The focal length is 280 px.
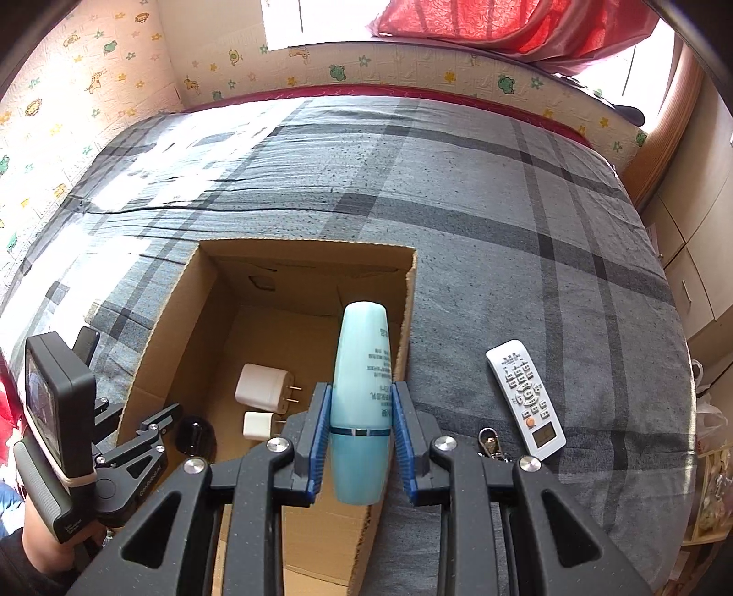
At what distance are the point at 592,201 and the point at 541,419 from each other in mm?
526

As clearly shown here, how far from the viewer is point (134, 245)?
424 mm

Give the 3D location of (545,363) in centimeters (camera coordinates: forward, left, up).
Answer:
(27.6, -21.4, -5.2)

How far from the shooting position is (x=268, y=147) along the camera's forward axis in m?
0.552

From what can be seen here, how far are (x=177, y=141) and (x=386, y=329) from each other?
1020 millimetres

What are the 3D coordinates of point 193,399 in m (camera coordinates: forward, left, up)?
(0.252, 0.177, -0.085)

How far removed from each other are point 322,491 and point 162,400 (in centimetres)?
17.1

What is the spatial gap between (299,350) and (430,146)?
0.502 metres

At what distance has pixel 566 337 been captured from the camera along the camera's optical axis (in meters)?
0.289

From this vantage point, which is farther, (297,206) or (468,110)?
(468,110)

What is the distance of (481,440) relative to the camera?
24.4 centimetres

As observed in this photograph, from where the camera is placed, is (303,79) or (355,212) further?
(303,79)

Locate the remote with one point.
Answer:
(526, 399)

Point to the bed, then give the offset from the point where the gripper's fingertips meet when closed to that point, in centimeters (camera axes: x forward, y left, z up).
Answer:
[504, 220], offset (26.5, -22.7, 19.3)

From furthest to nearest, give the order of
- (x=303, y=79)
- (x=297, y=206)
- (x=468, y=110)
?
(x=303, y=79) → (x=468, y=110) → (x=297, y=206)

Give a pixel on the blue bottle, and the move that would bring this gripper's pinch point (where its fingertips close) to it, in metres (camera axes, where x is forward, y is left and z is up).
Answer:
(361,404), offset (-0.023, 0.001, 0.003)

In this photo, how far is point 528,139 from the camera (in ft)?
1.753

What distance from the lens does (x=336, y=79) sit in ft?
2.954

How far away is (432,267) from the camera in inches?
13.75

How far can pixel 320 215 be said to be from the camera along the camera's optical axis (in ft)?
1.345

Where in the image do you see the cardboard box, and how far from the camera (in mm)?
(183, 293), 229 mm
